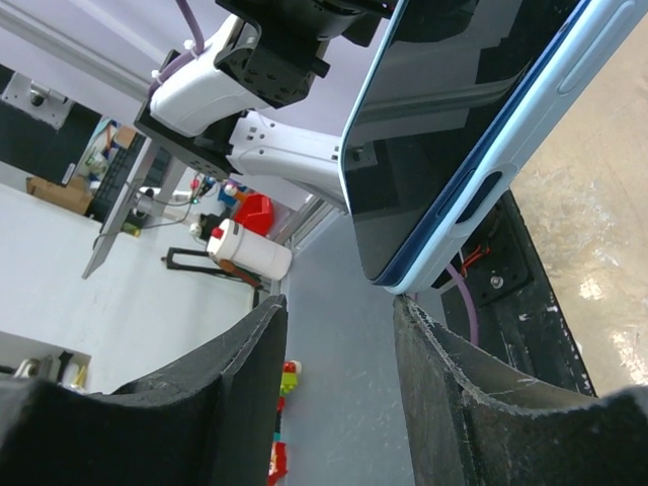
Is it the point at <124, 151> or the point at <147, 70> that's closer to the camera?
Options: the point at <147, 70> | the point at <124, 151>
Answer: the point at <147, 70>
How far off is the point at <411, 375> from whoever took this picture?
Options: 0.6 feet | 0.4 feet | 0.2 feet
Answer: 0.4 feet
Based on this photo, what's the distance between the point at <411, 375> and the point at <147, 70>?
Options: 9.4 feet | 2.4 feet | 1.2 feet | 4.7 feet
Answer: 2.4 feet
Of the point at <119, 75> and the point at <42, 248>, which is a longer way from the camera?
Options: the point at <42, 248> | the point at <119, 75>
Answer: the point at <42, 248>
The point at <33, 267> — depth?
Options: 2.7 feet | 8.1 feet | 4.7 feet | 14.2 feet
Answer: 8.1 feet
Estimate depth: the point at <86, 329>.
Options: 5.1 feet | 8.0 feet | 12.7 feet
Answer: 8.0 feet
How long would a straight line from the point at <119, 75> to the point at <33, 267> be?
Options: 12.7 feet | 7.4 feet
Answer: 7.4 feet
